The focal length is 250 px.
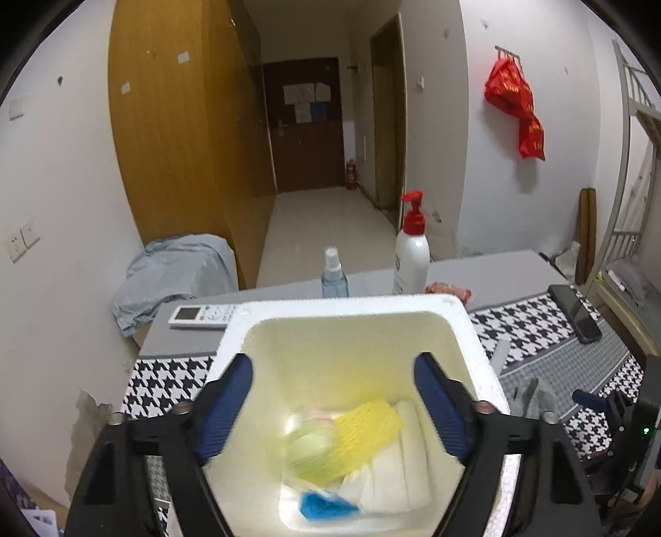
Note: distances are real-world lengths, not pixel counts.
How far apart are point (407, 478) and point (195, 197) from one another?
4.567ft

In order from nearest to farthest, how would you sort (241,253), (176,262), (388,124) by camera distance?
(176,262), (241,253), (388,124)

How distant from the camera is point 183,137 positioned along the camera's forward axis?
93.1cm

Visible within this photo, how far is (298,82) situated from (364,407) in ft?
12.685

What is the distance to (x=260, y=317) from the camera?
0.597 ft

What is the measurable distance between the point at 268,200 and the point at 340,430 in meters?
2.931

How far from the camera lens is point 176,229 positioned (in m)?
1.212

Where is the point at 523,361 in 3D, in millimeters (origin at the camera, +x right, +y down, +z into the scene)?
(289, 112, 292)

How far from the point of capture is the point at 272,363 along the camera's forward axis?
19.9 centimetres

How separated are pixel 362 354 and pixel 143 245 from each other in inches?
62.46

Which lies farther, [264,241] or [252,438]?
[264,241]

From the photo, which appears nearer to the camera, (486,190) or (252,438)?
(252,438)

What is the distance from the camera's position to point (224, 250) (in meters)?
1.244

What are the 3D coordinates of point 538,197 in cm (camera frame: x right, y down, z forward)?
(140.3, -61.5, 122.4)

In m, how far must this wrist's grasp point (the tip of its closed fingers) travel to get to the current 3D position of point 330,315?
0.050

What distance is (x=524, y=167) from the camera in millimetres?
1097

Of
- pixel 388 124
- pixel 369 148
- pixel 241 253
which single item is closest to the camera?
pixel 241 253

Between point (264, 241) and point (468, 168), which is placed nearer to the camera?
point (468, 168)

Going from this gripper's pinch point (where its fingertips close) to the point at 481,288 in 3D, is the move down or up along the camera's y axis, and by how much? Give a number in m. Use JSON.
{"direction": "up", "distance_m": 0.032}

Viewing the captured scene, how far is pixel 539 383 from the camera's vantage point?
21.2cm

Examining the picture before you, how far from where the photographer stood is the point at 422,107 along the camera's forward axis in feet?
4.392

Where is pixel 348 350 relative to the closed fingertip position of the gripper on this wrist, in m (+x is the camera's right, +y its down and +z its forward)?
(0.013, 0.015, 0.065)

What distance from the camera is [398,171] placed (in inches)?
93.04

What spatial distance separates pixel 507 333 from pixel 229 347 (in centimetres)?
40.0

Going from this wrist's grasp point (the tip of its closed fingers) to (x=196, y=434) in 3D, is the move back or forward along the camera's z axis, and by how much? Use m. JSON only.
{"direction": "back", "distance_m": 0.070}

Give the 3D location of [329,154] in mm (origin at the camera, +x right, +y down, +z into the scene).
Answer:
(-35, -1954, 3386)

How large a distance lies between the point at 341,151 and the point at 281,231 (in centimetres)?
180.5
